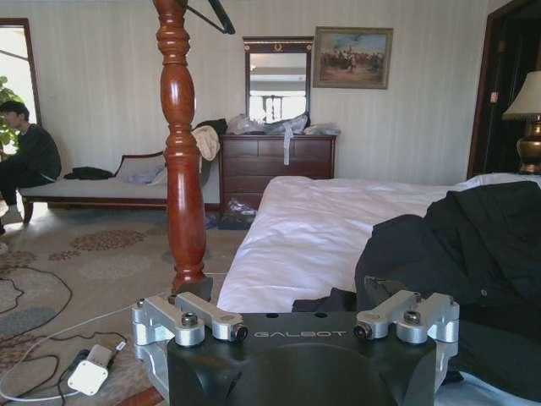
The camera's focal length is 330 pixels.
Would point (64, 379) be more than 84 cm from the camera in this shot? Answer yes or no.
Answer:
Yes.
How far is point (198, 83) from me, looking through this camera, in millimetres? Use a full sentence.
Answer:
Along the camera's viewing axis, point (198, 83) is 3709 mm out.
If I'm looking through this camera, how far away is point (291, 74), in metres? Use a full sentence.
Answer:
The distance between the lens and point (291, 74) is 3.610 m.
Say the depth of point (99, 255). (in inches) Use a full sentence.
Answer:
In camera coordinates, point (99, 255) has a depth of 96.6 in.
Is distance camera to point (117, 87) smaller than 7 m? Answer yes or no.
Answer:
Yes.
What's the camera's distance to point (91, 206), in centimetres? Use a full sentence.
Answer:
Relative to the camera, point (91, 206) sits at a depth of 380.6 cm.
